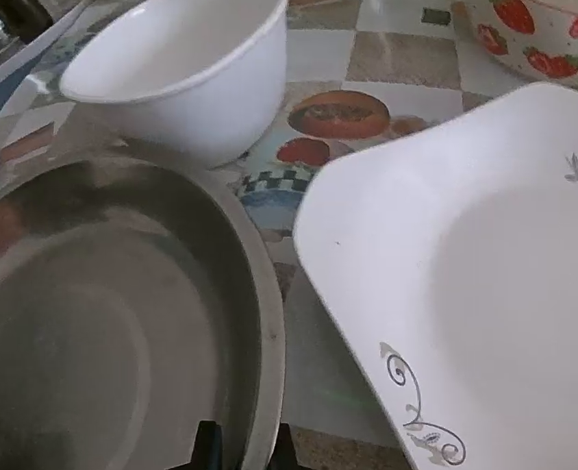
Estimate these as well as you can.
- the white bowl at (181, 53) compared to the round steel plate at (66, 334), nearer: The round steel plate.
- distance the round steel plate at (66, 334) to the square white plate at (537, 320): 7.9 inches.
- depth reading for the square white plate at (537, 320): 5.3 inches.
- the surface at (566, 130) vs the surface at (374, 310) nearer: The surface at (374, 310).
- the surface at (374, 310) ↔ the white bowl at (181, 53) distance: 7.8 inches.
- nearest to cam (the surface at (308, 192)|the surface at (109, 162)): The surface at (308, 192).
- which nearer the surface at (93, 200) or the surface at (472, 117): The surface at (472, 117).
